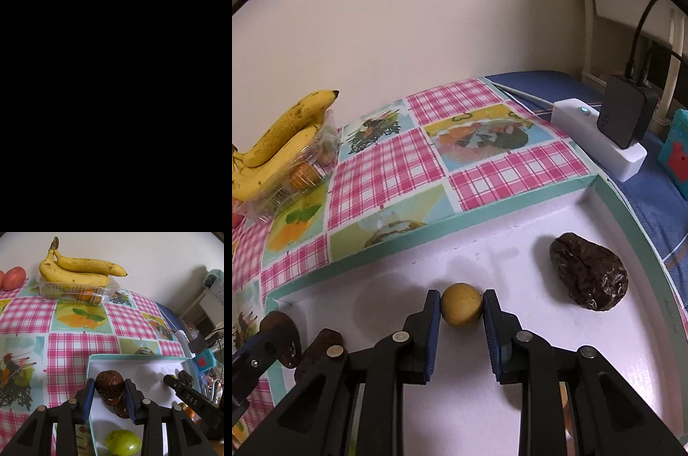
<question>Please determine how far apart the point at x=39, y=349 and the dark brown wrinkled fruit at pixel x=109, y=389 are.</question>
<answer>11.5 cm</answer>
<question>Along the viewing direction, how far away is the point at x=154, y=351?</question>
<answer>22.4 cm</answer>
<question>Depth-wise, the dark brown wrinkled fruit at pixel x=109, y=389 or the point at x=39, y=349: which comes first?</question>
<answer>the dark brown wrinkled fruit at pixel x=109, y=389</answer>
